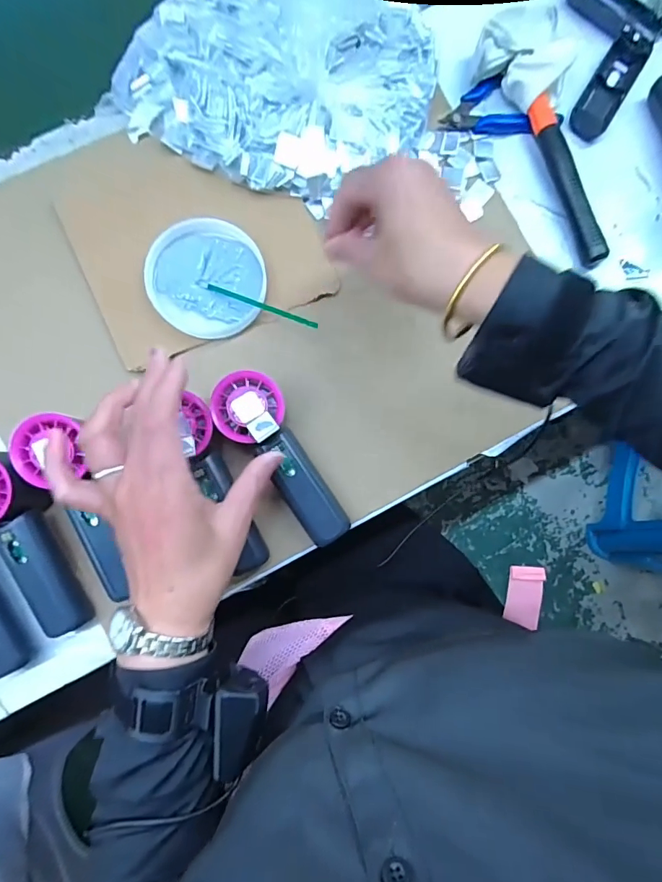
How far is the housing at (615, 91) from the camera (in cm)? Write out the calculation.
Edges: (641, 30), (578, 138)
Physical span ≈ 12.4 cm
Apparent span = √((641 − 578)² + (138 − 30)²) = 125 px
Focal length ≈ 450 px
Distance = focal length × physical span ÷ apparent span = 450 × 12.4 ÷ 125 = 44.6 cm
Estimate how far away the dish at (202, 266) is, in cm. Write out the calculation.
Edges: (143, 280), (267, 281)
Physical span ≈ 11.2 cm
Apparent span = √((267 − 143)² + (281 − 280)²) = 124 px
Distance = focal length × physical span ÷ apparent span = 450 × 11.2 ÷ 124 = 40.6 cm
